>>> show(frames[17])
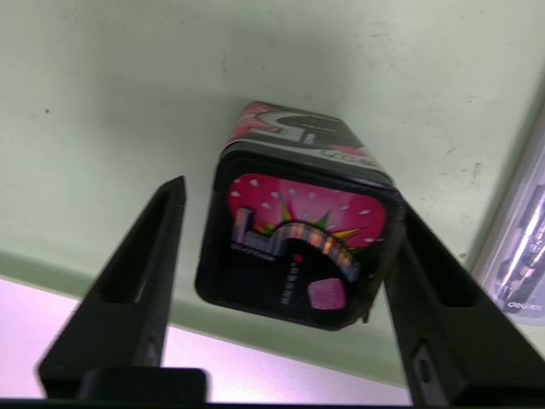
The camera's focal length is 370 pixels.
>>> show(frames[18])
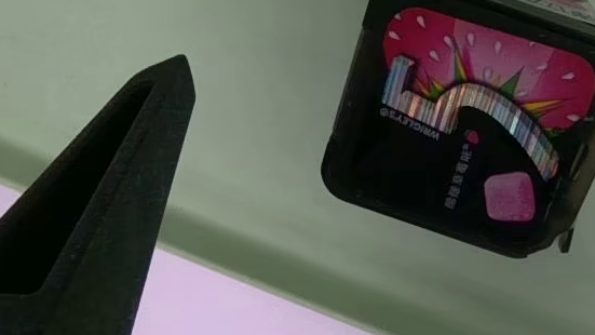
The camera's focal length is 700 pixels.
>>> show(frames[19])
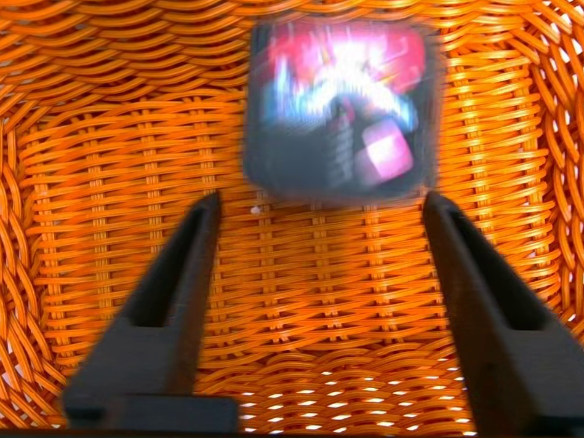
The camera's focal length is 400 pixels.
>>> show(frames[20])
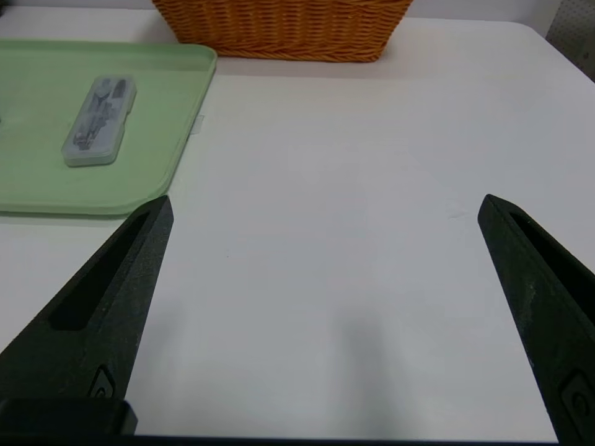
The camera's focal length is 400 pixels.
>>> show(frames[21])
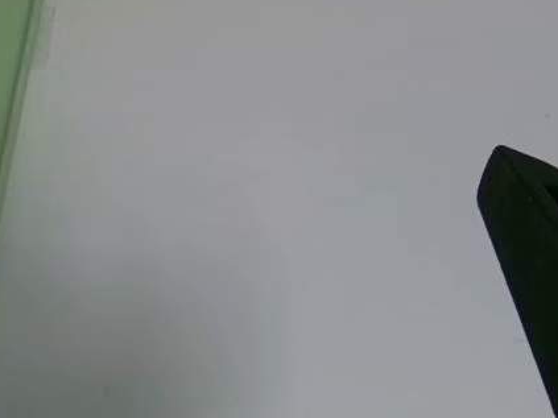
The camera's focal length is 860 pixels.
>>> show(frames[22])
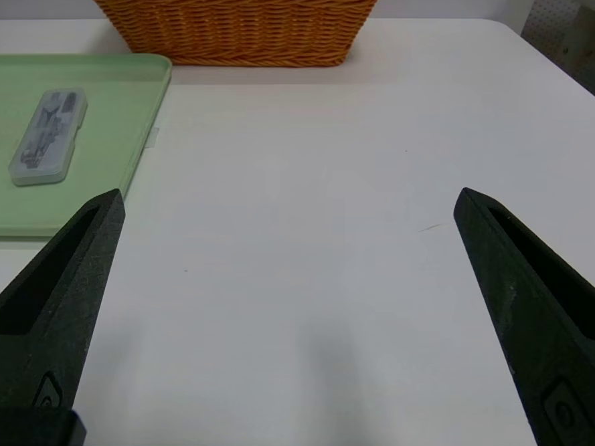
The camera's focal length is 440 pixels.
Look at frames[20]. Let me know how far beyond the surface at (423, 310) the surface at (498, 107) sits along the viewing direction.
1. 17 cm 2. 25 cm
1. 17 cm
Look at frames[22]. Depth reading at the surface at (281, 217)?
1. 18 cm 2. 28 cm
2. 28 cm
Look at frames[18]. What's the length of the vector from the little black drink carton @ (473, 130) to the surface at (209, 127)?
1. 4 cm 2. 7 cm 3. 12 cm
3. 12 cm
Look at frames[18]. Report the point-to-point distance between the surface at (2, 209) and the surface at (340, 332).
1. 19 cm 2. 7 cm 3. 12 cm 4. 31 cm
3. 12 cm
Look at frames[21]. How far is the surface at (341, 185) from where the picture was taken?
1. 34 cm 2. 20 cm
1. 34 cm
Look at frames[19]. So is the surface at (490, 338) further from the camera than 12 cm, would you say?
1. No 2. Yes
1. No
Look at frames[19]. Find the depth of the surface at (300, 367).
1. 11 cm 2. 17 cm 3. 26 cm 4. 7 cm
2. 17 cm
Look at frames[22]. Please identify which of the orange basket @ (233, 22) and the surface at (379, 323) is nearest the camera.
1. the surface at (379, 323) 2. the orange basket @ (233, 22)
1. the surface at (379, 323)
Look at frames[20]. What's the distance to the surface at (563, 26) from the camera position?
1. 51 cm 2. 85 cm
2. 85 cm
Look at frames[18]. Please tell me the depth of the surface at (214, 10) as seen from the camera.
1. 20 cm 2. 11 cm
1. 20 cm
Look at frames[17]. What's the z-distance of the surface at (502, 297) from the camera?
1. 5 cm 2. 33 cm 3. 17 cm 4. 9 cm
3. 17 cm
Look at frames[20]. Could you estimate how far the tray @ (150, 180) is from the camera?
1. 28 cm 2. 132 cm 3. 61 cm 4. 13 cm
1. 28 cm
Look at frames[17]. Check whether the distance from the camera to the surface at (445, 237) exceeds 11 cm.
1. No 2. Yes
2. Yes
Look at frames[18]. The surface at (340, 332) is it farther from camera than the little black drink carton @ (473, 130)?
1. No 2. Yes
2. Yes
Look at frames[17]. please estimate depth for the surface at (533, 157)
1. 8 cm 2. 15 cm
2. 15 cm
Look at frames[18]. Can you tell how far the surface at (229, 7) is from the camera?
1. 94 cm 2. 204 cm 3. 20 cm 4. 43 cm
3. 20 cm
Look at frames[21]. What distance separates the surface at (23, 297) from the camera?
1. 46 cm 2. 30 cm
2. 30 cm
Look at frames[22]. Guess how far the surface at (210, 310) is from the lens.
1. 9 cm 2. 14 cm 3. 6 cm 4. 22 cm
4. 22 cm
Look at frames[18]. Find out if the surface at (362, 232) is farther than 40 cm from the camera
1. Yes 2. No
2. No
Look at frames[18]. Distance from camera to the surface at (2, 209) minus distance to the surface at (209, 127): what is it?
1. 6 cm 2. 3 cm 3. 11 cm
2. 3 cm
